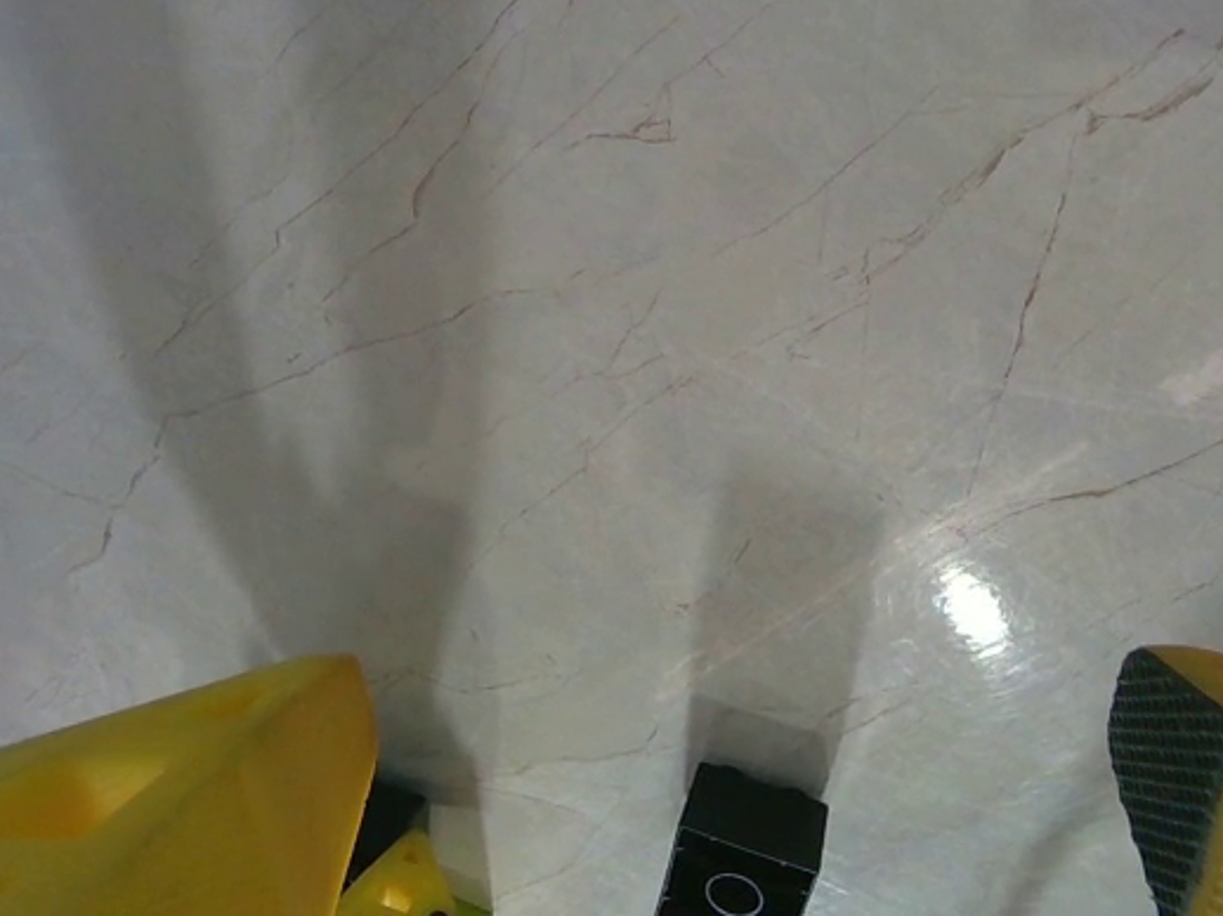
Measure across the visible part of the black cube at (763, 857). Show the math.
Real size ≈ 3.2 cm
Edges: (676, 835), (818, 871)
Size in pixels = √((818 − 676)² + (871 − 835)²) = 146 px
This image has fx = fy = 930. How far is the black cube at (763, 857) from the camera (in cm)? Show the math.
Depth = focal length × real size / size in pixels = 930 × 3.2 / 146 = 20.4 cm
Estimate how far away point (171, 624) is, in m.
0.248
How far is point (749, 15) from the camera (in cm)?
16.6
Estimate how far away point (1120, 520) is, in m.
0.182
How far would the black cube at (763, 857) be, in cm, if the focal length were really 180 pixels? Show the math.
Depth = focal length × real size / size in pixels = 180 × 3.2 / 146 = 3.9 cm
